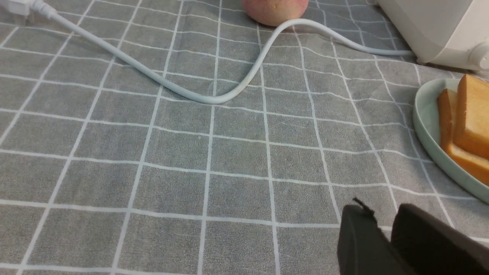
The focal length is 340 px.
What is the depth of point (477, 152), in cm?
28.8
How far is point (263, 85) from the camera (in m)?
0.324
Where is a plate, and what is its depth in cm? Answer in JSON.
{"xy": [425, 112], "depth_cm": 34.3}
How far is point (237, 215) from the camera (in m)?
0.217
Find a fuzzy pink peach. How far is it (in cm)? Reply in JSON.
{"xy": [270, 12], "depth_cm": 39.2}
